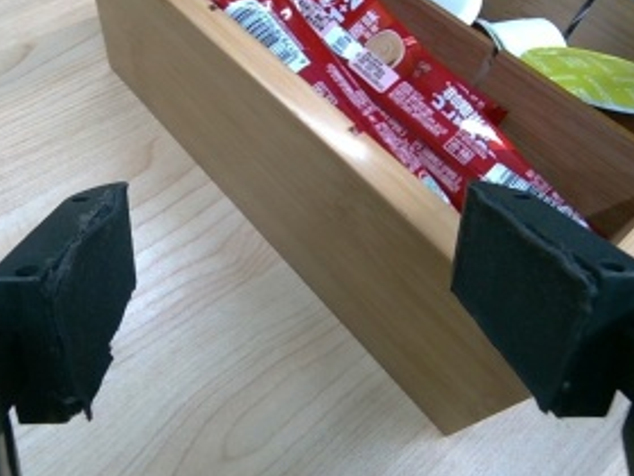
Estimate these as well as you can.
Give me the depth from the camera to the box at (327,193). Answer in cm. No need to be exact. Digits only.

15

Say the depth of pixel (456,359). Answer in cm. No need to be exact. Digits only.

14

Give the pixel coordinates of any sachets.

(383,80)

